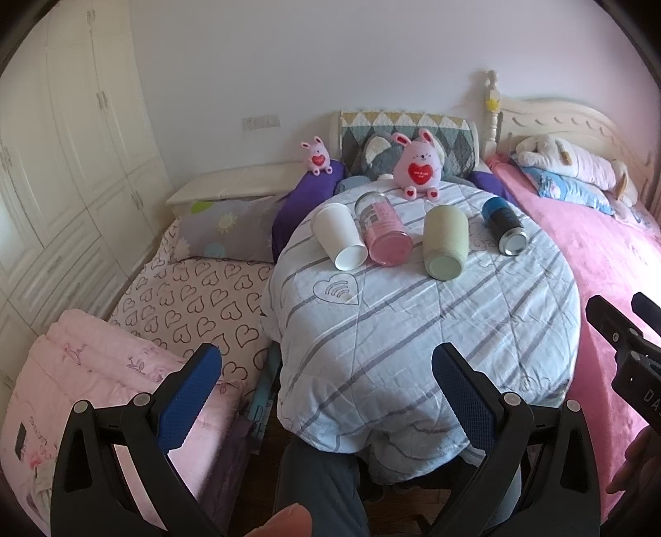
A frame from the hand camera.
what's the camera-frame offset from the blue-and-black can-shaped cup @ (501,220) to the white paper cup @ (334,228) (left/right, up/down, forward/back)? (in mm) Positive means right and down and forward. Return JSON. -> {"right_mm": -295, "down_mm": 25, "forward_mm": 11}
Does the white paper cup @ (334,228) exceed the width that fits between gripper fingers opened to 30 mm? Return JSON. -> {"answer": true}
